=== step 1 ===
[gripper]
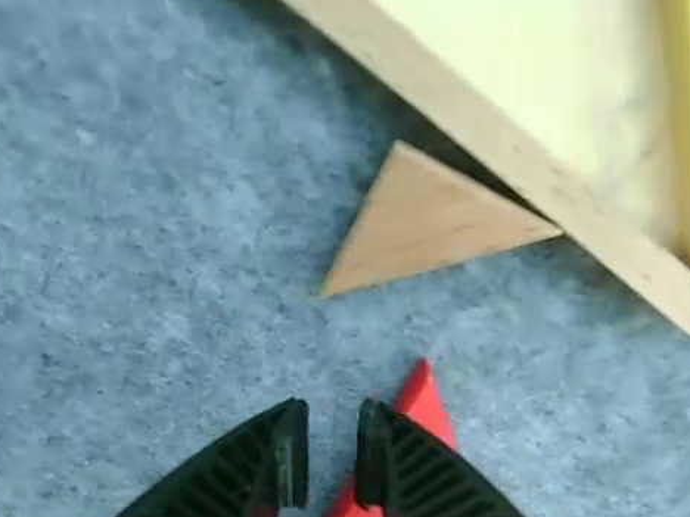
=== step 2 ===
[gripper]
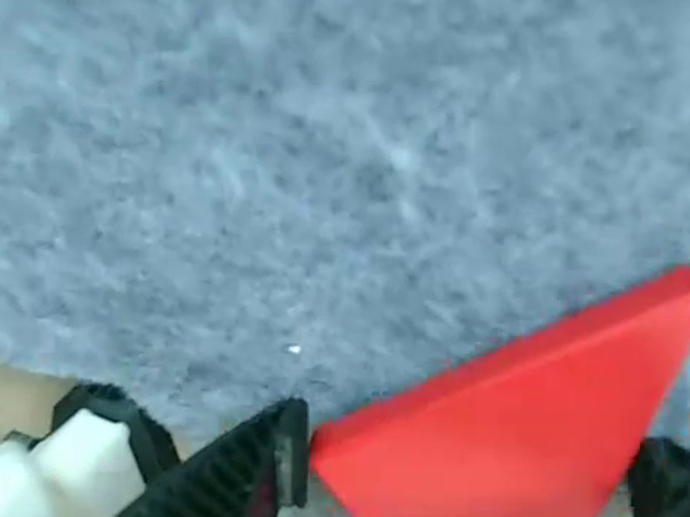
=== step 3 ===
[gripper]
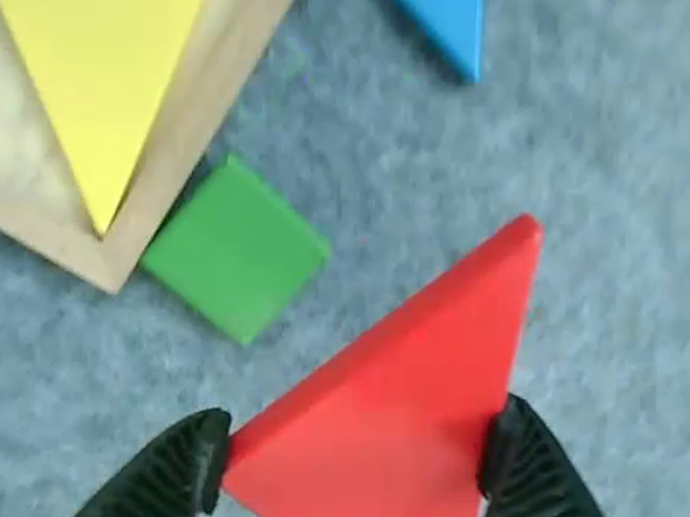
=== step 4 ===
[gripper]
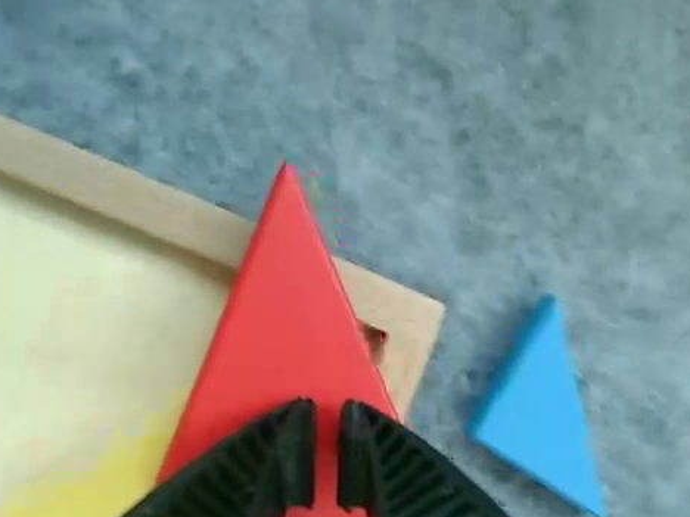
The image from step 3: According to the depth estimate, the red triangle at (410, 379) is 11.6 cm from the camera.
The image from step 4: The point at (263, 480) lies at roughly 10.0 cm from the camera.
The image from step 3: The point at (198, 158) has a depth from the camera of 16.9 cm.
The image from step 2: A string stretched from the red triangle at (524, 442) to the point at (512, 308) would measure 2.1 cm.
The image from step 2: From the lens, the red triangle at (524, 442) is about 10.1 cm away.
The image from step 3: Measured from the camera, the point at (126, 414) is 19.0 cm away.
